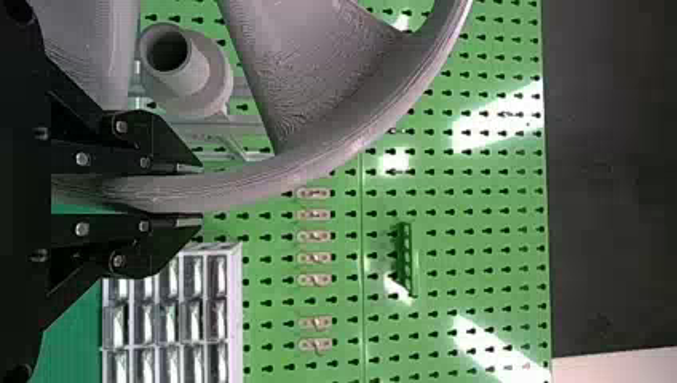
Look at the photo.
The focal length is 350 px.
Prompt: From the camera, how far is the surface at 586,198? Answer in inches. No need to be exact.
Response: 40 inches.

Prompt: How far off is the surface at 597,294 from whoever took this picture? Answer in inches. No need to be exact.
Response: 40 inches.

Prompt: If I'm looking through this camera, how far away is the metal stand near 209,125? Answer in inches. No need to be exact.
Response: 15 inches.

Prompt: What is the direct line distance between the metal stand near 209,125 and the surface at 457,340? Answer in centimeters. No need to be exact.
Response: 78 centimeters.

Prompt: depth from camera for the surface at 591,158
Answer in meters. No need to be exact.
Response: 1.01 meters.

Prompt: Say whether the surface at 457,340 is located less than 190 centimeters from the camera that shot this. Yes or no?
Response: Yes.

